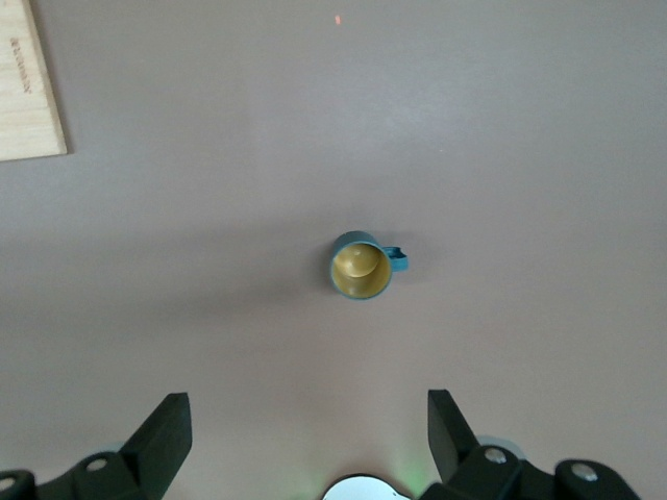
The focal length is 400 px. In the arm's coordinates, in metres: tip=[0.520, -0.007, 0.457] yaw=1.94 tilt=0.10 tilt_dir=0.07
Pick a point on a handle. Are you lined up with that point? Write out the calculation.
Handle: at (397, 257)
Spot straight below the gripper: (334, 226)
Error right in the image: about 0.088 m
Error up in the image: about -0.036 m
Image right, in the arm's axes = (cos(yaw), sin(yaw)) = (cos(1.94), sin(1.94)) = (-0.361, 0.933)
Image up, in the arm's axes = (-sin(yaw), cos(yaw)) = (-0.933, -0.361)
Move = error right * image right + error up * image up = 0.088 * (-0.361, 0.933) + (-0.036) * (-0.933, -0.361) = (0.002, 0.095) m
Goal = tip + move = (0.520, -0.007) + (0.002, 0.095) = (0.522, 0.088) m
Length of the move = sqrt(0.002^2 + 0.095^2) = 0.095 m
Lined up (within 0.02 m)? 0.095 >= 0.02, so no
